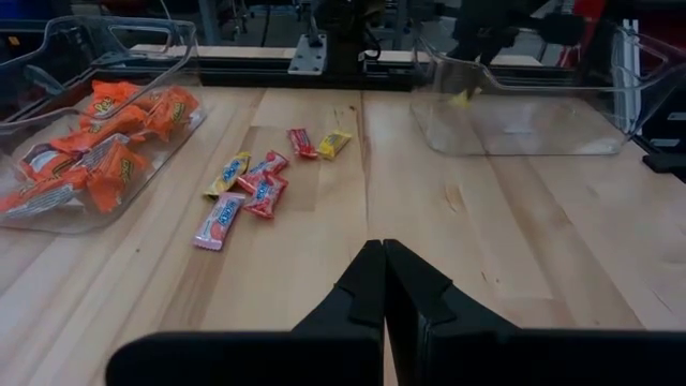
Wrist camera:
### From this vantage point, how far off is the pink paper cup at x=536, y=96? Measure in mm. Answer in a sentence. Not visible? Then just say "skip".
skip

